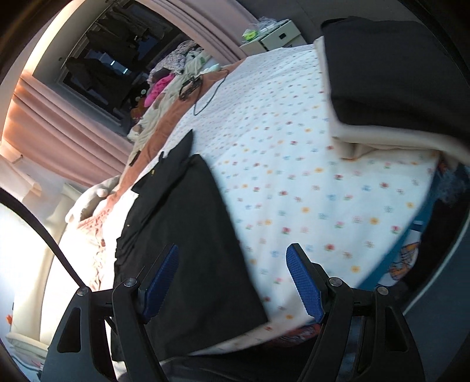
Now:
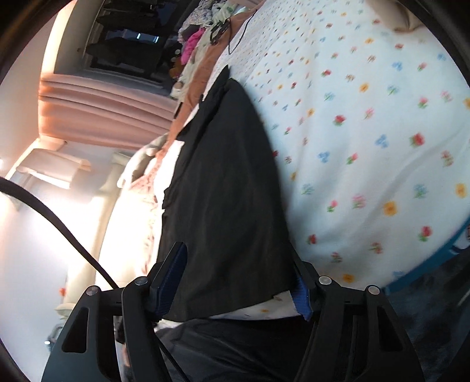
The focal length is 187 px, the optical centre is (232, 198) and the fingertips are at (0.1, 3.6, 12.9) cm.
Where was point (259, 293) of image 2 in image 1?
[238, 327]
